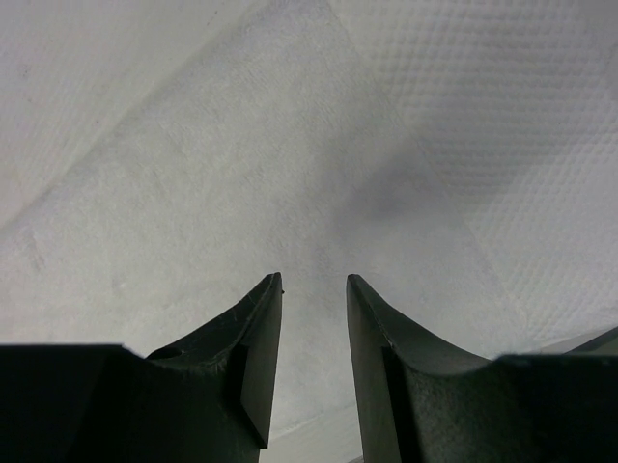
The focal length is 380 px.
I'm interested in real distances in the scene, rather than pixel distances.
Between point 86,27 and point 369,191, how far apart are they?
0.15 meters

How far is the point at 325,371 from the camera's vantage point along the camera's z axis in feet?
0.77

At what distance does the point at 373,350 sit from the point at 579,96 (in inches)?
5.58

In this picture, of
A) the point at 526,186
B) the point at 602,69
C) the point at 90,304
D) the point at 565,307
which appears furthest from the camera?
the point at 90,304

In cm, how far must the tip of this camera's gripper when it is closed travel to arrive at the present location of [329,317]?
7.2

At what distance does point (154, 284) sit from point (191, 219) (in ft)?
0.17

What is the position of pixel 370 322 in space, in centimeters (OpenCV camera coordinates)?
(1.3, 2.1, 9.5)

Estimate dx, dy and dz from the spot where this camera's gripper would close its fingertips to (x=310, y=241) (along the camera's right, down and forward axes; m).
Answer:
(-0.002, -0.016, 0.046)

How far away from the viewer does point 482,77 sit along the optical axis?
6.02 inches

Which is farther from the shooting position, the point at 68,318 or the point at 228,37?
the point at 68,318

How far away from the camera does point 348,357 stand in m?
0.23

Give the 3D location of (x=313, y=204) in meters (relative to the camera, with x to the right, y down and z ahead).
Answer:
(-0.002, -0.016, 0.187)

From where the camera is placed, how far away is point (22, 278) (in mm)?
234

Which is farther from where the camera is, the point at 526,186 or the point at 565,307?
the point at 565,307

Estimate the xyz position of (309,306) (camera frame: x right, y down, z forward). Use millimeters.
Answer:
(-4, 39, 213)

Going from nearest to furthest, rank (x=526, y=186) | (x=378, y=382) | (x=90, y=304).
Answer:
(x=378, y=382) < (x=526, y=186) < (x=90, y=304)

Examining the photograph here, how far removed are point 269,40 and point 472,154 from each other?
100 mm

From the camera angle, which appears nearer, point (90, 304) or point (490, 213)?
point (490, 213)

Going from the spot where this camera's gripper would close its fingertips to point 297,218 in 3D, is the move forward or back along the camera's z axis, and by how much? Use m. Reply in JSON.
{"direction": "forward", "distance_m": 0.041}

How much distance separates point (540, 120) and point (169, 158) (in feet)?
0.55

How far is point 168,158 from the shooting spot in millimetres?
186

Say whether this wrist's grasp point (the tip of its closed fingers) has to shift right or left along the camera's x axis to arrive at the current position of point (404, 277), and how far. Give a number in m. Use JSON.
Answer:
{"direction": "right", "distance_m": 0.047}

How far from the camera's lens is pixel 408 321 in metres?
0.10

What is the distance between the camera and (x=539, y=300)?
0.19 metres

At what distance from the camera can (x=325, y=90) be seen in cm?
16.3

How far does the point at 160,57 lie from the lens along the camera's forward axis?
16.7 centimetres

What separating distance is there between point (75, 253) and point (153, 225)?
0.186 ft
